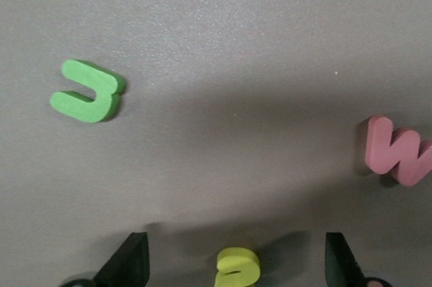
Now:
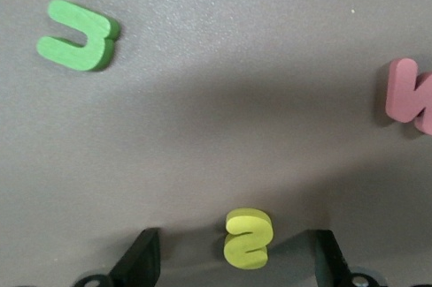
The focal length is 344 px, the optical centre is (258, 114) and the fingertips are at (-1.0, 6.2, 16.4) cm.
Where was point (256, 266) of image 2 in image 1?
out of view
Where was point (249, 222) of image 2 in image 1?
[238, 262]
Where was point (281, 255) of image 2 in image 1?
out of view
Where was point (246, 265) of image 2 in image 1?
out of view
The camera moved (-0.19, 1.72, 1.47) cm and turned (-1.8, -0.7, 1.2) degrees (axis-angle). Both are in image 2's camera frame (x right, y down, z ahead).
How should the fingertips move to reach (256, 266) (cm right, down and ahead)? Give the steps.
Match in image 1: out of view, so can't triangulate
Depth by eye ≈ 14.5 cm
Right of the camera = (x - centre x) * depth / focal length = (256 - 258) * 14.5 / 344 = -0.1 cm
Down from the camera = (y - centre y) * depth / focal length = (266 - 114) * 14.5 / 344 = 6.4 cm
Offset = (right, down, depth) - fingertips = (-0.1, 6.4, 14.5) - (-1.0, 6.2, 16.4) = (0.9, 0.2, -1.9) cm
Is that point where the fingertips would close? yes
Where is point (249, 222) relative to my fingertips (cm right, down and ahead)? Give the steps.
Match in image 1: (238, 262)
Lens distortion: small
With the camera's turn undone = (238, 262) rotated by (1.8, 0.7, -1.2) degrees = (245, 250)
Shift in y = 250 - 222 = 28 px
Pixels from centre = 250 - 114 = 136 px
Depth = (focal length * move down - pixels from centre * move ahead) / shift = (344 * 1.72 - 136 * 1.47) / 28 = (591.68 - 199.92) / 28 = 391.76 / 28 = 14.0 cm
Right of the camera = (x - centre x) * depth / focal length = (249 - 258) * 14.0 / 344 = -0.4 cm
Down from the camera = (y - centre y) * depth / focal length = (222 - 114) * 14.0 / 344 = 4.4 cm
Offset = (right, down, depth) - fingertips = (-0.4, 4.4, 14.0) - (-1.0, 6.2, 16.4) = (0.6, -1.8, -2.4) cm
Is that point where the fingertips would close? no
